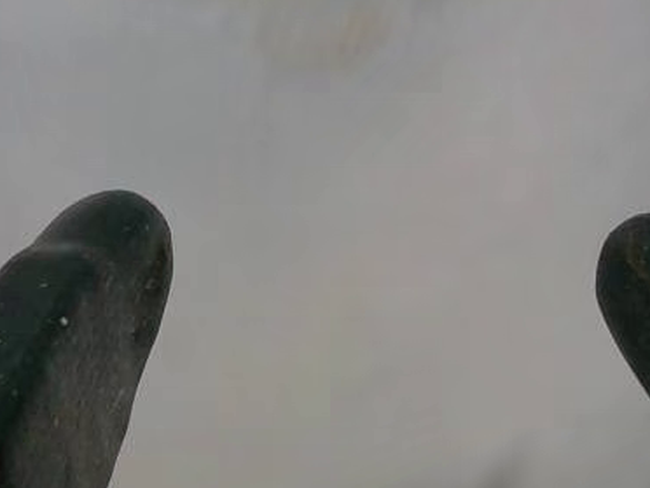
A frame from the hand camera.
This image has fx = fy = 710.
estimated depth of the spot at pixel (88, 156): 21.5 cm.
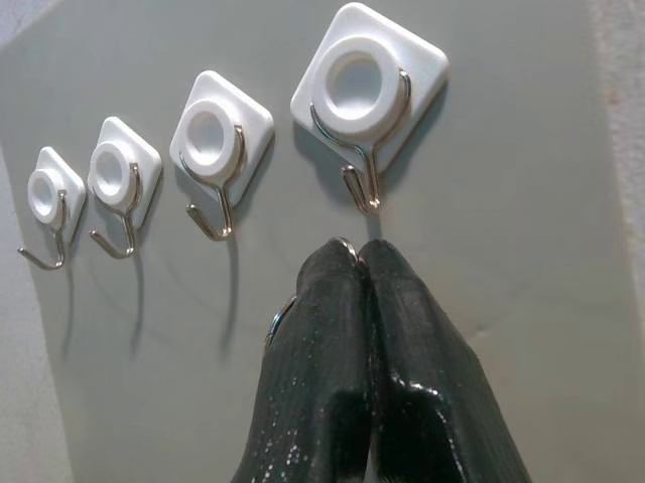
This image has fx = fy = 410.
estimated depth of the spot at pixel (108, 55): 19.2 cm.
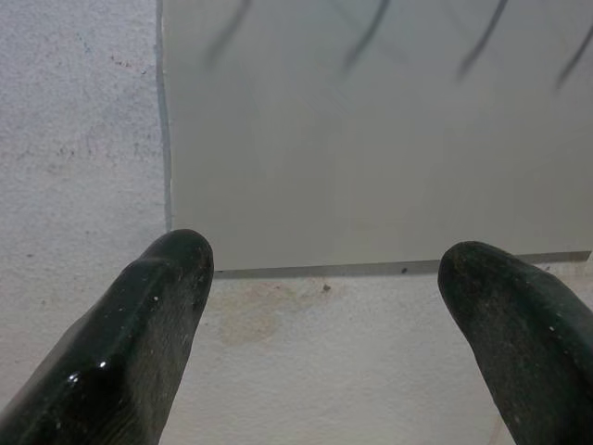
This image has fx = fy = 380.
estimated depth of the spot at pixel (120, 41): 15.9 cm.
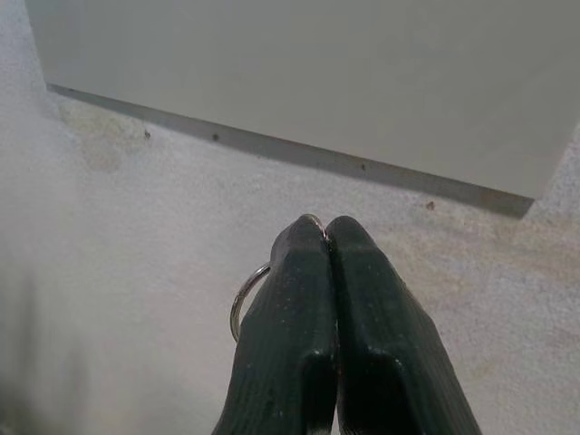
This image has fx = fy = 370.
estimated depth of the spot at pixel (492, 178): 12.7 cm.
